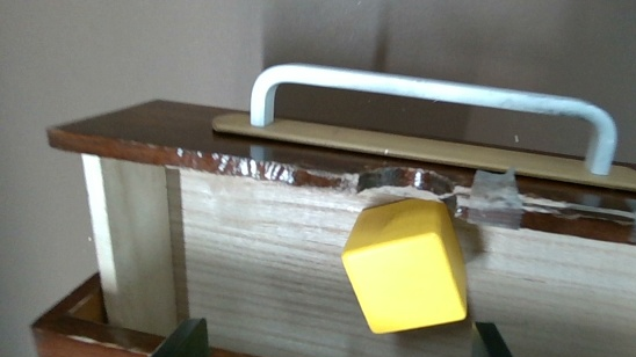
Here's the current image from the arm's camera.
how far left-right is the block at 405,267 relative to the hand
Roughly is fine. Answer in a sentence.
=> I need to move sideways to line up with the block at 405,267, and the move is 26 mm right.
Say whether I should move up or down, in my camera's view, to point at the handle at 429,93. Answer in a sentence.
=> Pointing the TCP at the handle at 429,93 means moving it in the image up.
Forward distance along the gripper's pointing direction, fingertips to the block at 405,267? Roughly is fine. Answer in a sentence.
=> The remaining forward travel before the fingers are even with the block at 405,267 is 52 mm.
